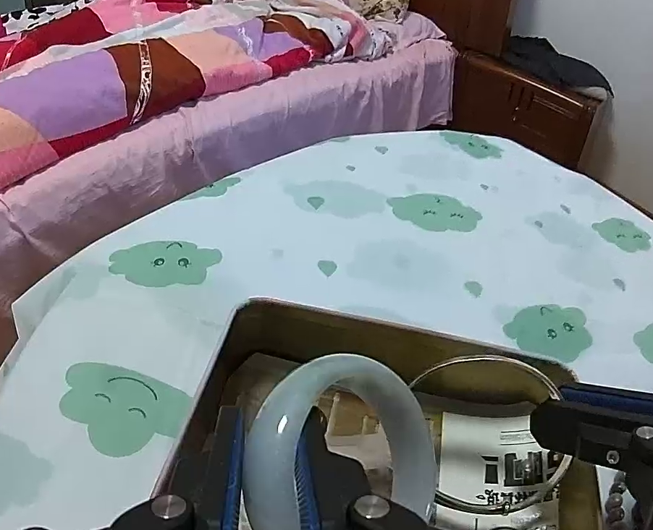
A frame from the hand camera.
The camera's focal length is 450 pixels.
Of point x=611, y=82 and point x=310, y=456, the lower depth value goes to point x=310, y=456.
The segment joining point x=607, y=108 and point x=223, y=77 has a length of 1.5 m.
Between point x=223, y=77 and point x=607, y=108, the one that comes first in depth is point x=223, y=77.
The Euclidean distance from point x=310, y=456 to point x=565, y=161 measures 1.6 m.
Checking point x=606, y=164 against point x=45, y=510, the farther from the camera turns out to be point x=606, y=164.
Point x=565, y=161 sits 1.4 m from the camera.
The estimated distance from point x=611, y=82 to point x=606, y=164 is 0.4 m.
